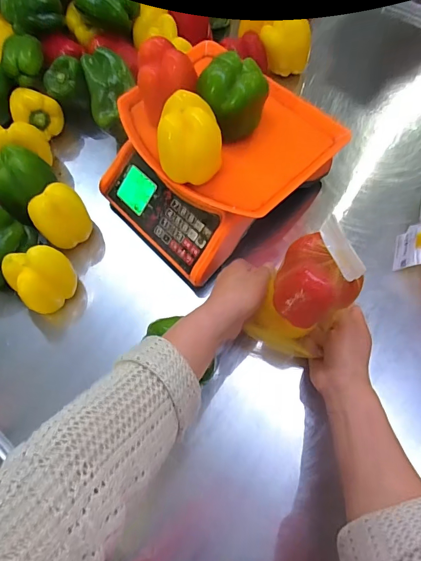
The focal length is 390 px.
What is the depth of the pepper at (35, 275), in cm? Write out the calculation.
Edges: (8, 254), (56, 312)
Real size ≈ 10.6 cm
Size in pixels = √((56 − 8)² + (312 − 254)²) = 75 px
Depth = focal length × real size ÷ size in pixels = 390 × 10.6 ÷ 75 = 55.1 cm
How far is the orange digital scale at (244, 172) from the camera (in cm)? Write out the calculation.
Edges: (141, 237), (298, 95)
Real size ≈ 31.4 cm
Size in pixels = √((298 − 141)² + (237 − 95)²) = 212 px
Depth = focal length × real size ÷ size in pixels = 390 × 31.4 ÷ 212 = 57.8 cm
